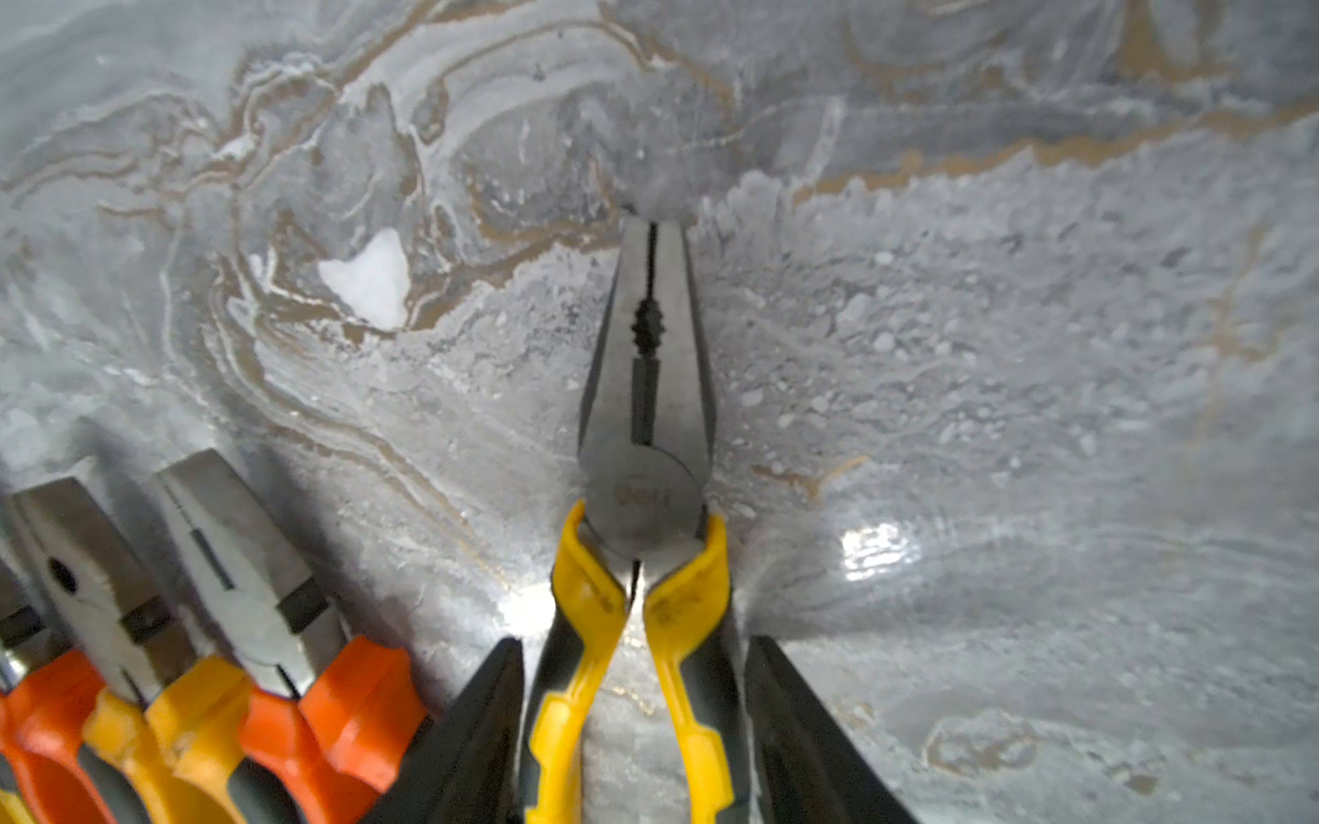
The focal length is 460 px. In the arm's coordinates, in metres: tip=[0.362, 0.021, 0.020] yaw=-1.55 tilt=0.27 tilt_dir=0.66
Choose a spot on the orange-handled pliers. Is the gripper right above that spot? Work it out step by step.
Orange-handled pliers: at (336, 722)
Going straight down, the gripper lands at: (649, 628)
Error right in the picture ≈ -0.074 m
Error up in the picture ≈ -0.023 m
Picture right, in the arm's axes = (cos(yaw), sin(yaw)) = (cos(-1.55), sin(-1.55)) = (0.021, -1.000)
Picture up, in the arm's axes = (-sin(yaw), cos(yaw)) = (1.000, 0.021)
Move = error right × picture right + error up × picture up = -0.074 × (0.021, -1.000) + (-0.023) × (1.000, 0.021) = (-0.025, 0.074) m
Target = tip + move = (0.362, 0.021) + (-0.025, 0.074) = (0.337, 0.095) m
Distance to move = √((-0.025)² + 0.074²) = 0.078 m
Lined up (within 0.02 m)? 0.078 ≥ 0.02, so no
